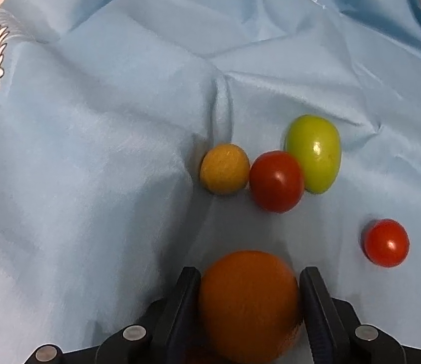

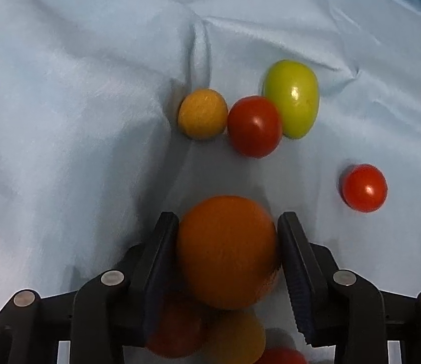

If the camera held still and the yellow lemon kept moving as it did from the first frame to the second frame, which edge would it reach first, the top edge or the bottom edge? the top edge
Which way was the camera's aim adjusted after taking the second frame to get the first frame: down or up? up
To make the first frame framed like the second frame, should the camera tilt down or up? down
